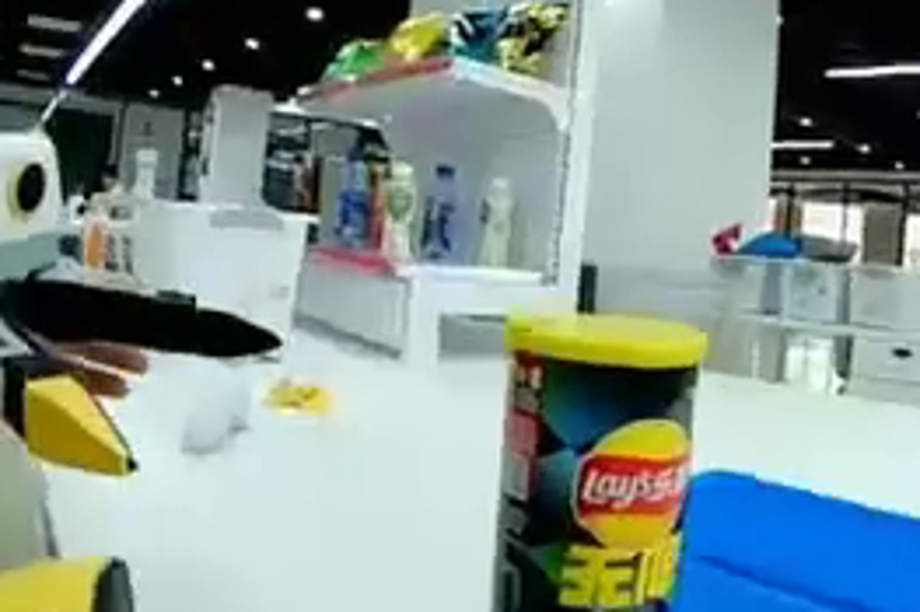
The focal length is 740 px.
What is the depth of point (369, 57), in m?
1.626
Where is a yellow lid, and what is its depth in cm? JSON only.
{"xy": [596, 340], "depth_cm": 22.1}
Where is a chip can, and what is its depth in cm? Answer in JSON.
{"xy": [596, 421], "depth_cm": 21.7}
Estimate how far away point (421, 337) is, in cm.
123.7
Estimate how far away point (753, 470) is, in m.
0.762
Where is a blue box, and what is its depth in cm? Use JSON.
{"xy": [893, 596], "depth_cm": 39.9}
